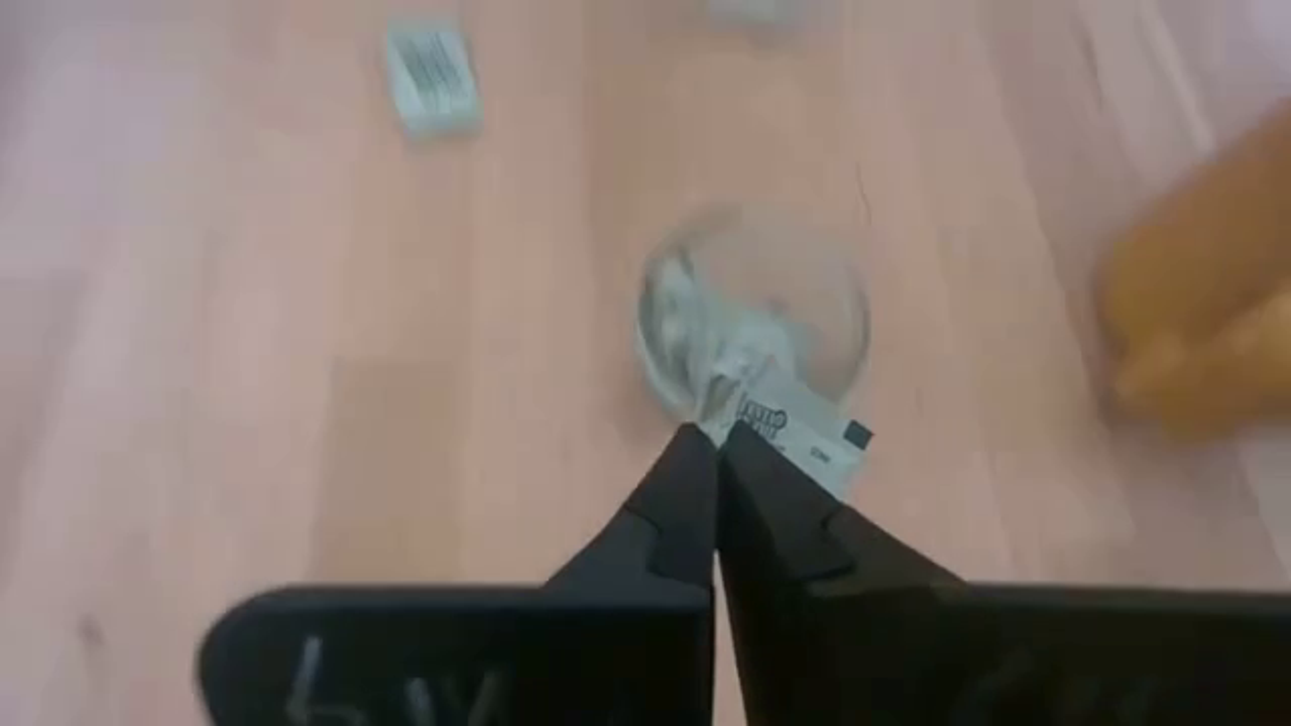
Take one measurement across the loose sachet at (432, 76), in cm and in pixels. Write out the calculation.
Actual span: about 3.6 cm
Edges: (388, 84), (473, 69)
Apparent span = sqrt((473 - 388)^2 + (84 - 69)^2) = 86 px
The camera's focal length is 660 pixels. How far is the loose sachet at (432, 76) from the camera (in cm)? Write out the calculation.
Distance = focal length * actual span / apparent span = 660 * 3.6 / 86 = 27.6 cm
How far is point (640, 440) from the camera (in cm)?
22.3
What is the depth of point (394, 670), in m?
0.035
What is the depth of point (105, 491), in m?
0.205
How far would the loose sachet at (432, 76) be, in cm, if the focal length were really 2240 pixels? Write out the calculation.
Distance = focal length * actual span / apparent span = 2240 * 3.6 / 86 = 93.8 cm
